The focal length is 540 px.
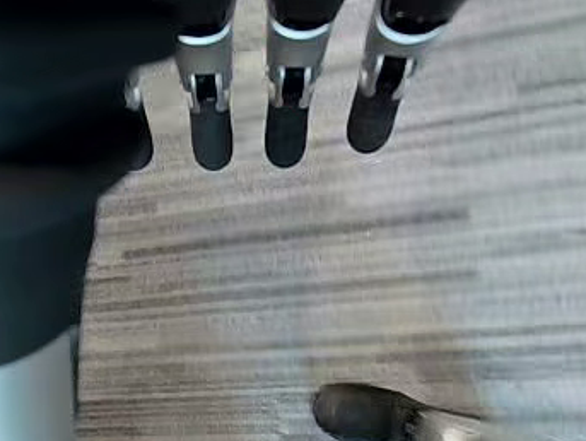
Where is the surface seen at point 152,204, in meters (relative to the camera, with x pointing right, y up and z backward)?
(-0.173, 0.021, -0.657)

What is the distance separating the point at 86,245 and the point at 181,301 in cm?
57.0

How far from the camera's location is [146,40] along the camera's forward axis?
0.203ft

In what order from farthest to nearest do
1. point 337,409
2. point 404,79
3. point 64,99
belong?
point 337,409 → point 404,79 → point 64,99

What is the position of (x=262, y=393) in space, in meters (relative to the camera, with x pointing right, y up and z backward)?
(-0.033, -0.193, -0.590)

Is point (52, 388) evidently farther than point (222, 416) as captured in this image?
No

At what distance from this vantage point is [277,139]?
197mm

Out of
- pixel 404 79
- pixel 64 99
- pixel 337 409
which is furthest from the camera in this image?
pixel 337 409

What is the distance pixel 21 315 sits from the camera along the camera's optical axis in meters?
0.061

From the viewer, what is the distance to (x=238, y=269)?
0.626 metres

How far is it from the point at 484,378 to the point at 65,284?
1.900 ft

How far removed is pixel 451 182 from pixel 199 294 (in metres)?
0.302

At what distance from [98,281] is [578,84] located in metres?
0.568

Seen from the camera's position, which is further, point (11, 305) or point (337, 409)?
point (337, 409)

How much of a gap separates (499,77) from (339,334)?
12.81 inches

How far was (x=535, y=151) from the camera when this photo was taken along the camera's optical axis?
2.075 feet

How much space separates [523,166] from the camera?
0.630 metres

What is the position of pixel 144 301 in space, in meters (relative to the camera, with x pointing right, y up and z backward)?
(-0.177, -0.098, -0.625)

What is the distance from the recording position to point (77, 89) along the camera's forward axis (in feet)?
0.181

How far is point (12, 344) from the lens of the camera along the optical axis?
0.062 m

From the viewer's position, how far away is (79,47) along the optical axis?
5.2 centimetres
